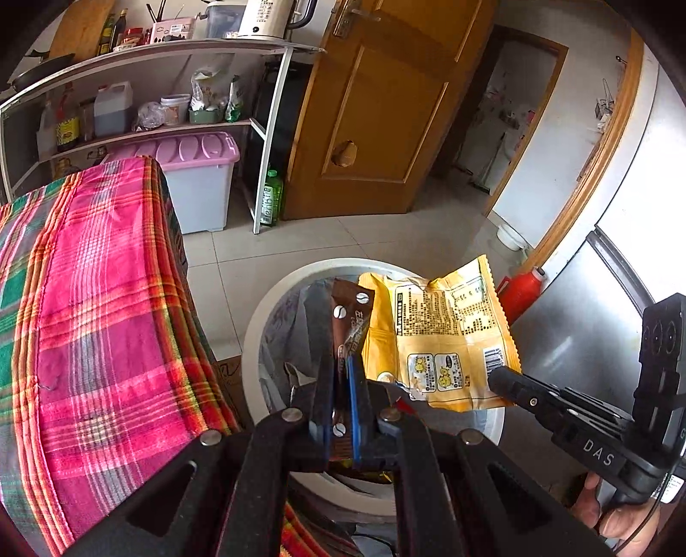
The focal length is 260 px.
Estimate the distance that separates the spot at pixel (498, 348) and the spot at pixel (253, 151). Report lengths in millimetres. 1111 millimeters.
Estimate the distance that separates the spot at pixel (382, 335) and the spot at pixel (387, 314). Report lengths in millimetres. 18 millimeters.
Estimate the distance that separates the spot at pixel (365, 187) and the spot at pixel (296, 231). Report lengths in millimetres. 399 millimeters.
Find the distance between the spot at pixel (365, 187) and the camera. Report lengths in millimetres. 1175 millimeters.
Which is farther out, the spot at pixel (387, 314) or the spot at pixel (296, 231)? The spot at pixel (296, 231).
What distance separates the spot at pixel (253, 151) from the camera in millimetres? 941 millimeters.
